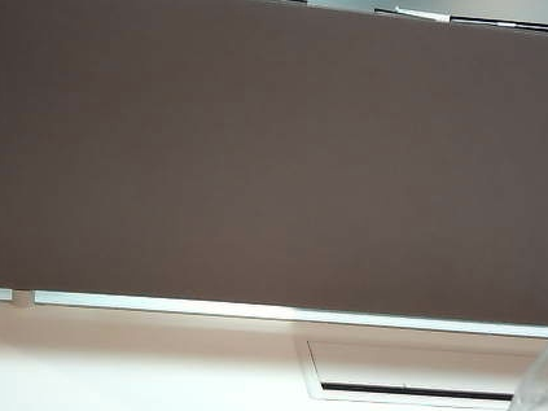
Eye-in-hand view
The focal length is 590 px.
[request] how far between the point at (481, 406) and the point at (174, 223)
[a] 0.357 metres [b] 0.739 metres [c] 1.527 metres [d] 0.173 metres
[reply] [a]
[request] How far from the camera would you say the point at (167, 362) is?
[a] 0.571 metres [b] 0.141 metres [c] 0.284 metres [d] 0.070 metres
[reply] [a]
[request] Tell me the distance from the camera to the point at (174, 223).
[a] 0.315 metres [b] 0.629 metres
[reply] [b]
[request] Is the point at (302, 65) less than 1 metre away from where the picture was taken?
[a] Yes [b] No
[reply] [a]
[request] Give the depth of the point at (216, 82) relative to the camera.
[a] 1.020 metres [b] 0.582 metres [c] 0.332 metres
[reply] [b]
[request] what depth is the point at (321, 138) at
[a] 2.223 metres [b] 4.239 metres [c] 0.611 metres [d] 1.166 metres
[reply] [c]
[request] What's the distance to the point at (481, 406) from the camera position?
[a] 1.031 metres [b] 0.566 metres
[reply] [b]
